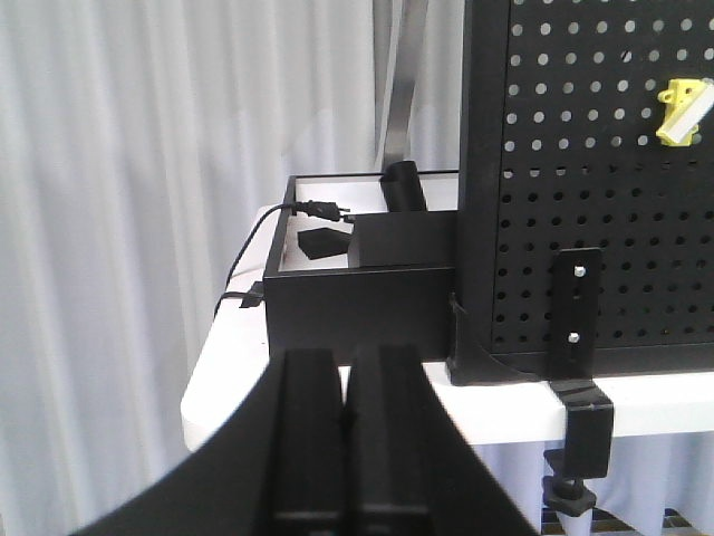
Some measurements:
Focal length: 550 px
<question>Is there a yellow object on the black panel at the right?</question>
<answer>Yes, there is a yellow object on the black panel.</answer>
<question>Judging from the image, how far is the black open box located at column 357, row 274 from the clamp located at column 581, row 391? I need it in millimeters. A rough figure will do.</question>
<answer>~164 mm</answer>
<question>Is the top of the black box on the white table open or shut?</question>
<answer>Open</answer>
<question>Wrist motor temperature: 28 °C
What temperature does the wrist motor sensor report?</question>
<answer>The wrist motor sensor reports 28 °C.</answer>
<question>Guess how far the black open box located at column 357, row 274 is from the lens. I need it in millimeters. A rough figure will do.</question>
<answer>~380 mm</answer>
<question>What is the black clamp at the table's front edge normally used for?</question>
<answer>Holding things firmly in place</answer>
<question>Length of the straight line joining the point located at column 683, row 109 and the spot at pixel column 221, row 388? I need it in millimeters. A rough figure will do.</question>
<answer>~335 mm</answer>
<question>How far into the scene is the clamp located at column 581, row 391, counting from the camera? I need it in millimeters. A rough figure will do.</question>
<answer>~359 mm</answer>
